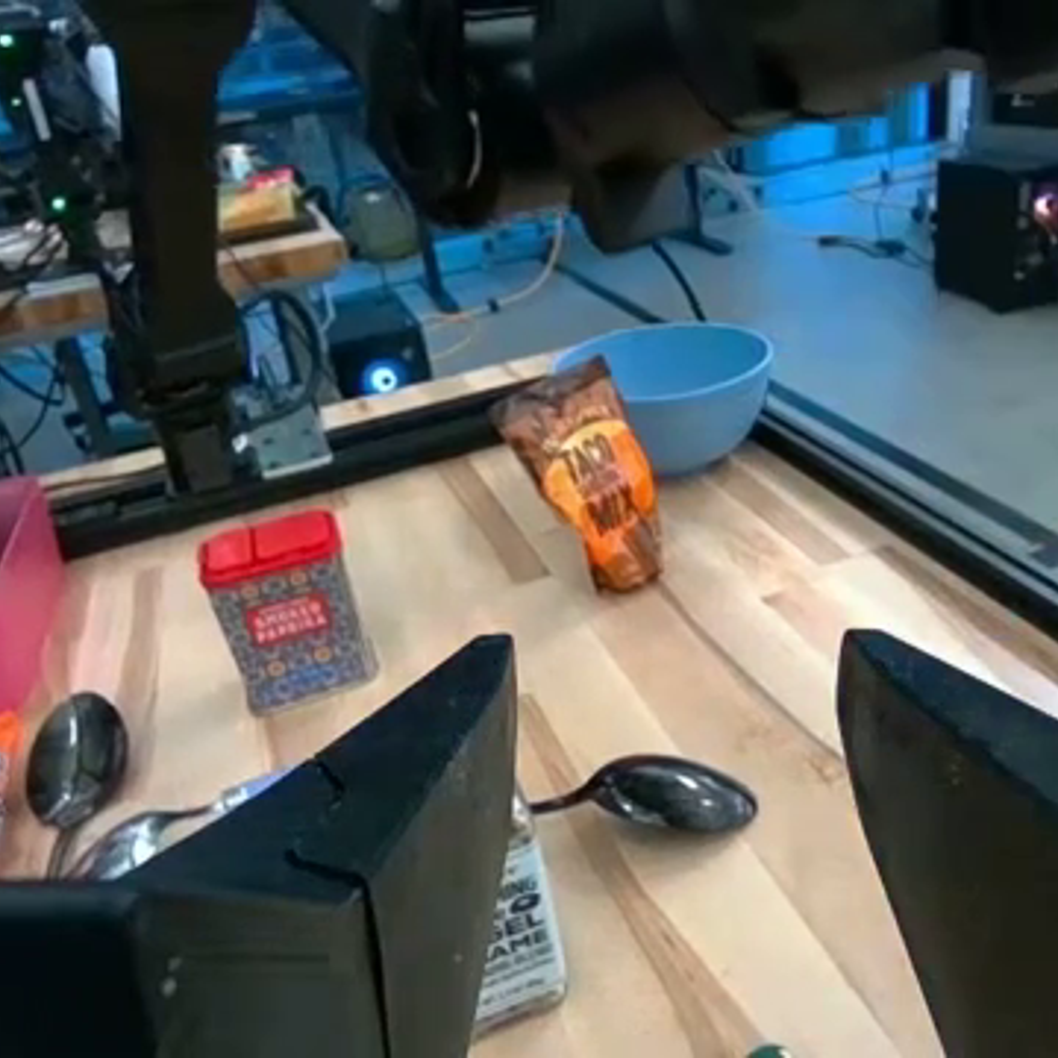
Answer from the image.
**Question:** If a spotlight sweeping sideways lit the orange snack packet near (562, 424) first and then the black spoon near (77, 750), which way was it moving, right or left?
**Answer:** left

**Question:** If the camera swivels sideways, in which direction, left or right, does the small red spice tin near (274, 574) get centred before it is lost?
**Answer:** left

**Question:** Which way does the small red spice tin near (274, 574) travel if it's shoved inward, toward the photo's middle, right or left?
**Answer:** right

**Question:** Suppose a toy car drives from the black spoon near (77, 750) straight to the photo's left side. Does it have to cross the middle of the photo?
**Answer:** no

